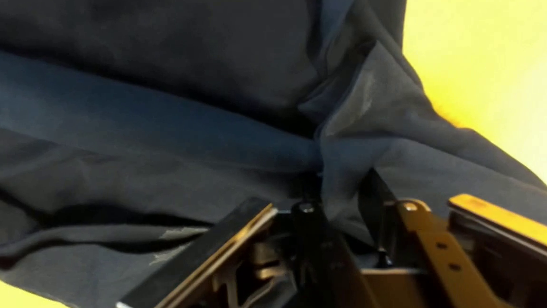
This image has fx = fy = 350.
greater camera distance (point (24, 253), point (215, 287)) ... point (24, 253)
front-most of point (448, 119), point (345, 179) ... point (345, 179)
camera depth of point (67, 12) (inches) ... 5.4
